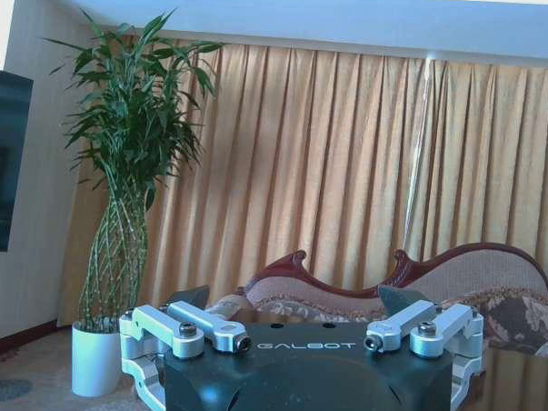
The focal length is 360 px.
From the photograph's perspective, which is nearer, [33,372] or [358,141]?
[33,372]

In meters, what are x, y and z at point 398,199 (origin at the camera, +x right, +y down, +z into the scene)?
(0.875, -0.042, 2.509)

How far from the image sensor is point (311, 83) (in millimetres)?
2643

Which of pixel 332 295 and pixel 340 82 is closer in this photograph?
pixel 332 295

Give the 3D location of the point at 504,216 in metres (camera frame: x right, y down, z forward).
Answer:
(1.602, 0.079, 2.454)

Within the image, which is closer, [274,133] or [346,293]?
[346,293]

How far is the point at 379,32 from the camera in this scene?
7.175 feet

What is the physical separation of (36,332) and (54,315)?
0.191 m

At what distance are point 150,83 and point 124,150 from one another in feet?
1.253

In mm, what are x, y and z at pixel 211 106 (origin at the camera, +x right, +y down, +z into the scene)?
(-471, -741, 2696)

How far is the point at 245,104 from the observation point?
8.770ft

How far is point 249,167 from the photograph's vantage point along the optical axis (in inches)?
104.20

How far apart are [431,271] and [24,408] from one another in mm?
2167

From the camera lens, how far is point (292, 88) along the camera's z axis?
264.9 centimetres

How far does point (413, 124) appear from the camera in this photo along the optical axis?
8.312 feet

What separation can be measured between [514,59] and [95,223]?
3197mm

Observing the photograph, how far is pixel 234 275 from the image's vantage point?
2.634m

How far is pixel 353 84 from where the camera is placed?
102.16 inches

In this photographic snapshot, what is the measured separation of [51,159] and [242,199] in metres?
1.343

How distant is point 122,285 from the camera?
6.740ft

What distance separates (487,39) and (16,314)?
11.192 feet
